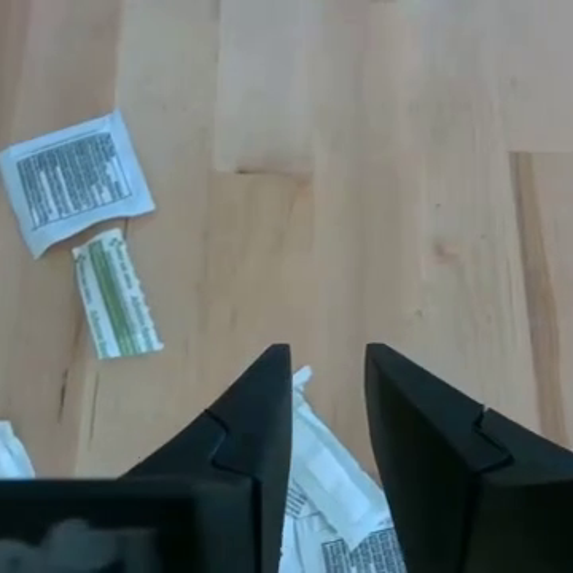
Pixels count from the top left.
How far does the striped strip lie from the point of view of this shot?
About 8.1 inches.
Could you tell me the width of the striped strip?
About 0.9 inches.
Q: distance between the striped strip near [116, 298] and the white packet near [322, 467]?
About 4.1 inches.
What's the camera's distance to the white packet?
About 7.6 inches.
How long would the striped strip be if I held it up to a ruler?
About 2.0 inches.
